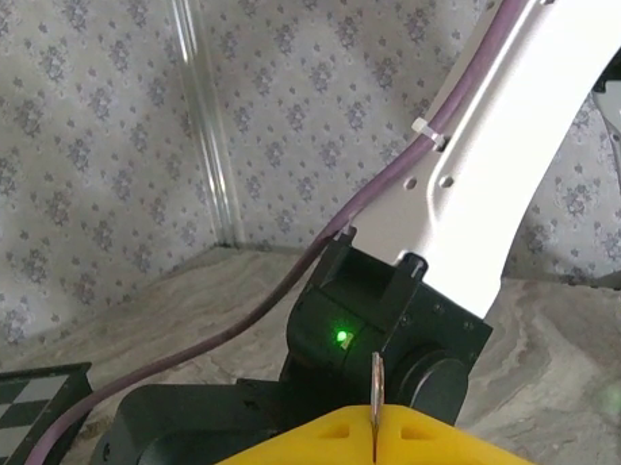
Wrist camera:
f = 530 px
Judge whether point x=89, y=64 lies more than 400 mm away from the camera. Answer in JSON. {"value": true}
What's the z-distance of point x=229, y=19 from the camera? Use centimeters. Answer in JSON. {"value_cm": 92.9}
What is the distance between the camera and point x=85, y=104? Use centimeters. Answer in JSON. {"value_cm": 82.9}
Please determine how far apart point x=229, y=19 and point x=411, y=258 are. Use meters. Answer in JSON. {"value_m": 0.827}
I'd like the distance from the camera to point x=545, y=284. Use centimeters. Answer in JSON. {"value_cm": 71.2}
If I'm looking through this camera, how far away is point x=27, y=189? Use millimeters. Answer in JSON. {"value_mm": 763}
